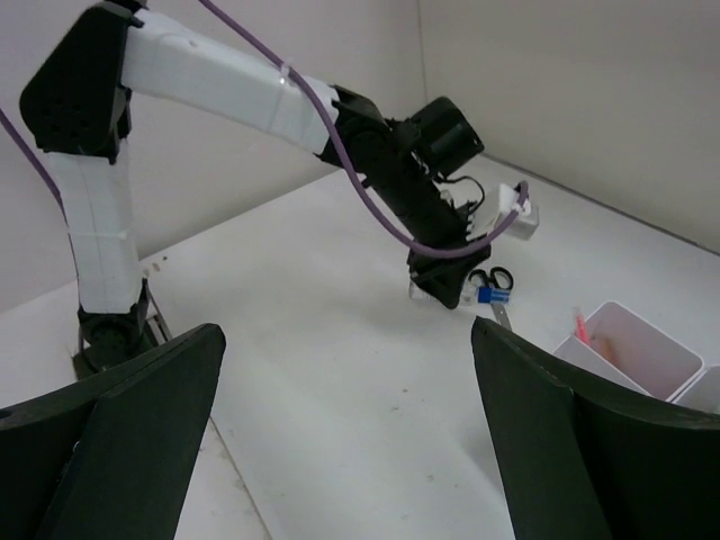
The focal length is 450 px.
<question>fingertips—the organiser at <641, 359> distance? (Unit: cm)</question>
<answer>38.8</answer>
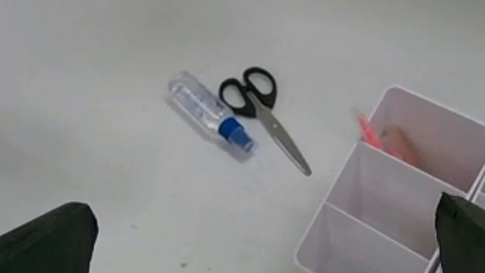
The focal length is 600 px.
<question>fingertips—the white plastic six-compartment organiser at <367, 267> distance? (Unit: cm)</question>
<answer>36.4</answer>
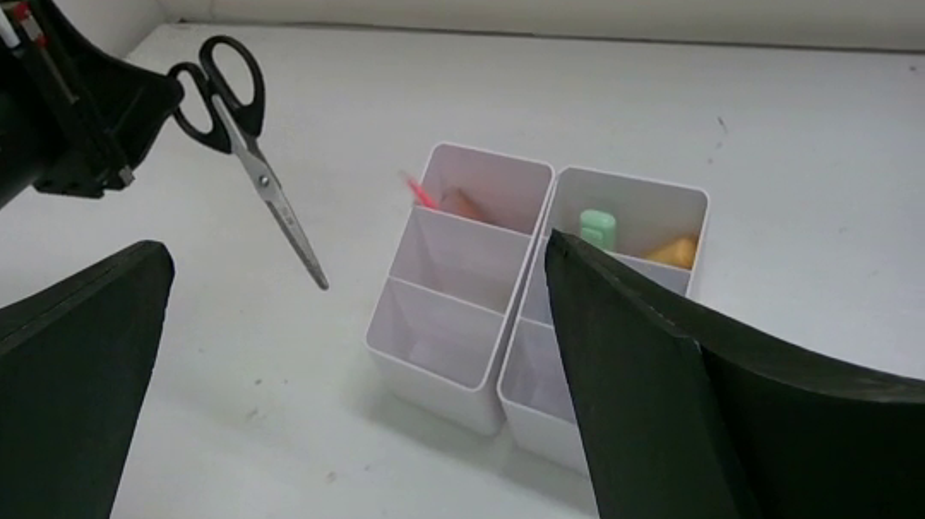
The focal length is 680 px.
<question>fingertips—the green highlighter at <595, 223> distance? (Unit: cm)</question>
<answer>32.1</answer>
